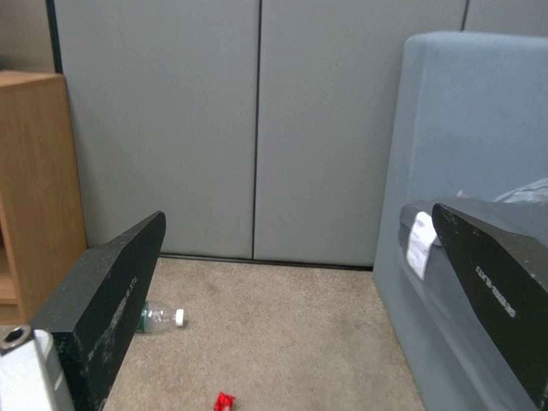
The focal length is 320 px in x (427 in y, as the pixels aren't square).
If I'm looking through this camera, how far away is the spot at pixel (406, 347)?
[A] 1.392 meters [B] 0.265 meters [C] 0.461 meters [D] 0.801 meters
D

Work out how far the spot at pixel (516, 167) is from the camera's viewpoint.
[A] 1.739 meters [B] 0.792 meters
B

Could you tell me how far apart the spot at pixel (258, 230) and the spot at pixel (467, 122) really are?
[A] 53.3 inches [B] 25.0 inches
B

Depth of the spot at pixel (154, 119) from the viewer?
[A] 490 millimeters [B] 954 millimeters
B

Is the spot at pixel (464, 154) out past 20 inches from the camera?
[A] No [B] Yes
B

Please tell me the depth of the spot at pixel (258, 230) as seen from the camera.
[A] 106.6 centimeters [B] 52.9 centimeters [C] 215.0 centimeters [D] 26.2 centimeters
A

